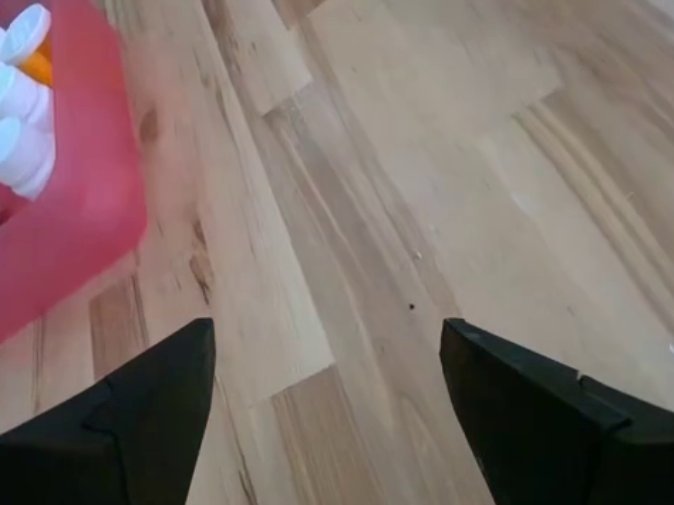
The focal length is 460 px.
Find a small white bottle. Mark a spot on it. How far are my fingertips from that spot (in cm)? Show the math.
Where the fingertips would meet: at (337, 336), depth ≈ 10.9 cm
Small white bottle: at (16, 158), depth ≈ 24.2 cm
Ahead = object depth - fingertip depth = 24.2 - 10.9 = 13.3 cm
Right of the fingertips ≈ -15.6 cm
Down from the fingertips ≈ -7.1 cm
Straight-line distance = sqrt(ahead^2 + right^2 + down^2) = sqrt(13.3^2 + (-15.6)^2 + (-7.1)^2) = 21.7 cm
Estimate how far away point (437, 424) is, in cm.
15.6
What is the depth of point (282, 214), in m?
0.22
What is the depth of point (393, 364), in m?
0.17
